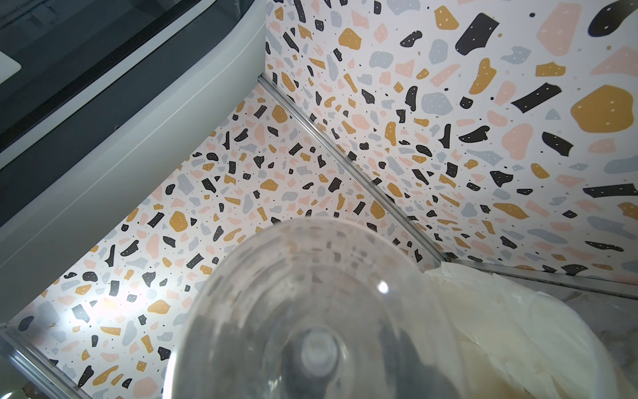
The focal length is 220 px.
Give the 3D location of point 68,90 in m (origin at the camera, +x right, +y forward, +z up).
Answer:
(-1.514, 1.375, 0.615)

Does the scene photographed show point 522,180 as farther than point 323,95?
No

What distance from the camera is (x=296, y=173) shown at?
0.830m

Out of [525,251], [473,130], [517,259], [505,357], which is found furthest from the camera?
[517,259]

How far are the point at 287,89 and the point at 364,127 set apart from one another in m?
0.321

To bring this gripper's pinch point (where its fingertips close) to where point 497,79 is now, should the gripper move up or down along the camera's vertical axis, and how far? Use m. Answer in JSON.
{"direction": "up", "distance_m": 0.222}

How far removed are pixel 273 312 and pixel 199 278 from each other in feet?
2.486

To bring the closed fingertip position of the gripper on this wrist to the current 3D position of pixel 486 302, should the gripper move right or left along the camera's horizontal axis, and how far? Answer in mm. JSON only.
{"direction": "right", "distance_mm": 227}

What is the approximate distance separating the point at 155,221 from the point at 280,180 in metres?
0.432

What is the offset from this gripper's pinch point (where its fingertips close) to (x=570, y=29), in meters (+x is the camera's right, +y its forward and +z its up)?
(0.302, 0.168, 0.236)

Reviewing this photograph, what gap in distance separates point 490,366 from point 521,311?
0.181 meters

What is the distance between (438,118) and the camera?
46.6 cm

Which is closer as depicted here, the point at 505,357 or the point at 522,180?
the point at 505,357

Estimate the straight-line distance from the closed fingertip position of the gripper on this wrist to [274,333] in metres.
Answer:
0.019

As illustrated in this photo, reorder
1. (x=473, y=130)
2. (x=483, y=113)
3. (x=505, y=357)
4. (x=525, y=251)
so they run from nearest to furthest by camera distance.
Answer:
1. (x=505, y=357)
2. (x=483, y=113)
3. (x=473, y=130)
4. (x=525, y=251)

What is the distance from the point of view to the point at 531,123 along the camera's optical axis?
0.357 metres

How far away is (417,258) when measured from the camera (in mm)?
859

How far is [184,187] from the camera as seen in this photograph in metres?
0.773

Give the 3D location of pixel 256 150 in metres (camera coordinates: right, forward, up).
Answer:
(-0.212, 0.819, 0.162)

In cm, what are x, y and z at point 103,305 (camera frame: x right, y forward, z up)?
(-64.0, 67.7, -30.3)

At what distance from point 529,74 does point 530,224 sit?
32.8 cm

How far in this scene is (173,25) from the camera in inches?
61.13

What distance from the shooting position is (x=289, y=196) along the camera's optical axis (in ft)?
2.689

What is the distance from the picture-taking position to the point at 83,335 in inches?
25.71

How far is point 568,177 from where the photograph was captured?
14.72 inches

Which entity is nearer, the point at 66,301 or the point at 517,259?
the point at 517,259

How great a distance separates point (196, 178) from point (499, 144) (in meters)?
0.842
